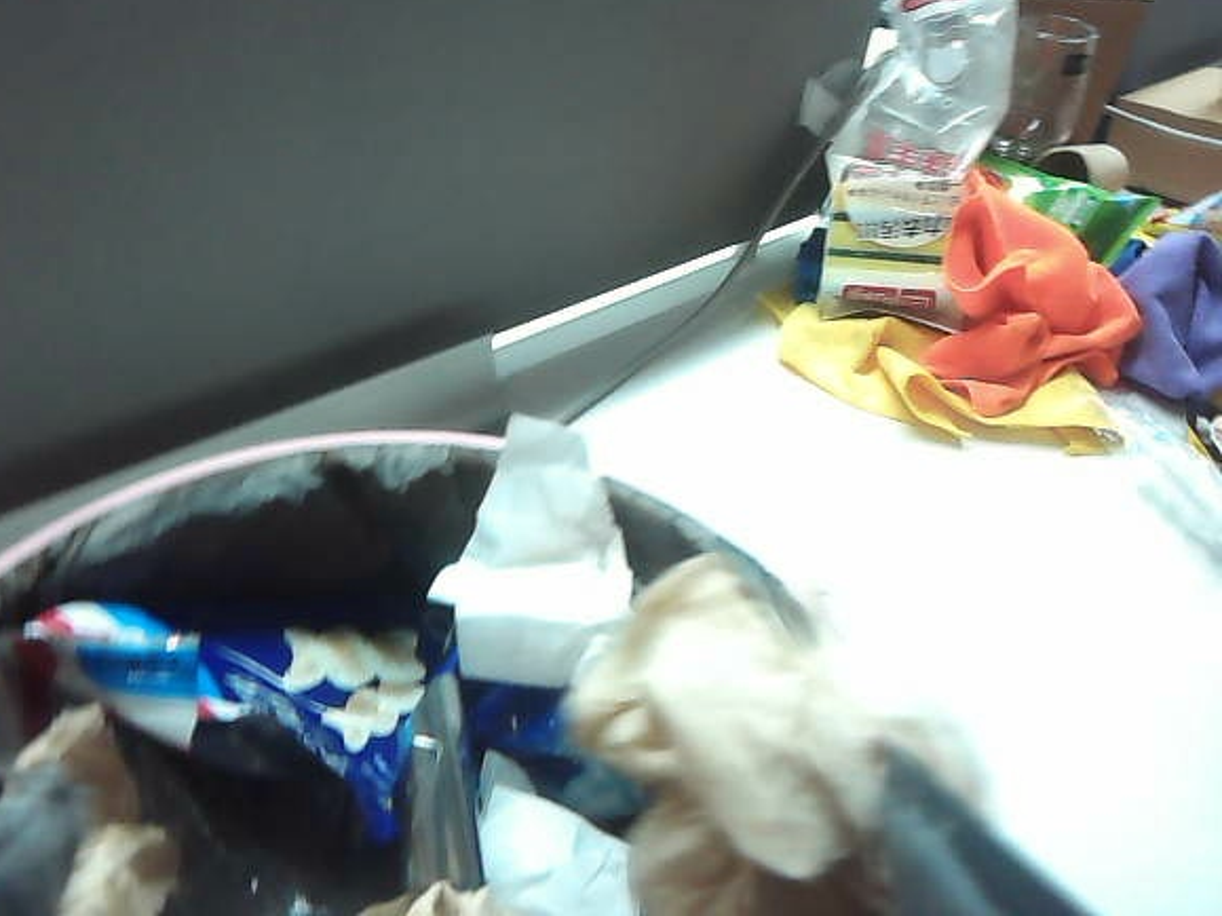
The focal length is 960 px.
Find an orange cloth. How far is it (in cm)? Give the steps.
Location: (1045, 309)
Edges: (970, 399), (1072, 234)
Apparent size = √((1072 - 970)² + (399 - 234)²) = 194 px
True size ≈ 15.2 cm
Depth = focal length · true size / apparent size = 960 · 15.2 / 194 = 75.2 cm
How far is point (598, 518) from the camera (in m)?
0.274
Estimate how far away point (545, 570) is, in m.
0.266
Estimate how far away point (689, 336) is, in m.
0.804
